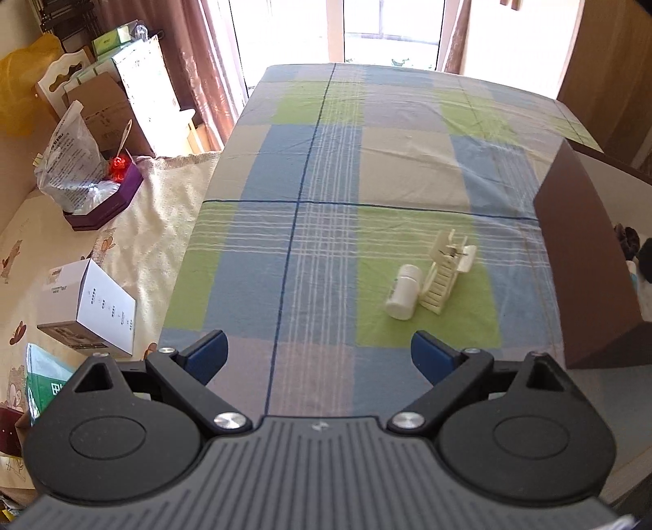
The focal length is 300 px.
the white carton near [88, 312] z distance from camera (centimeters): 41
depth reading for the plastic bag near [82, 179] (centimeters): 73
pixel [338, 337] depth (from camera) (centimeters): 27
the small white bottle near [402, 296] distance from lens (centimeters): 26
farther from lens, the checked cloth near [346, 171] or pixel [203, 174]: pixel [203, 174]
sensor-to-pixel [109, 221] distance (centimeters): 74
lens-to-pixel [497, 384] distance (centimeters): 8
